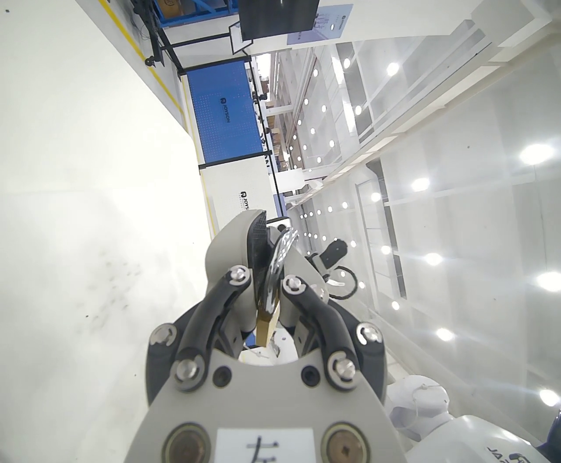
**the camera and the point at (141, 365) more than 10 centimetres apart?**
Yes

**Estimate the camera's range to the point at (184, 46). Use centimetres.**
254.7 centimetres

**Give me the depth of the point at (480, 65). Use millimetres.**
2778 millimetres

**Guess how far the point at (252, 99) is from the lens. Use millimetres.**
2990 millimetres

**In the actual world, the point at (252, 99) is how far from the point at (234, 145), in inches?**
28.0 inches

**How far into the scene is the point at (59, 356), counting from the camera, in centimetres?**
15.6 centimetres

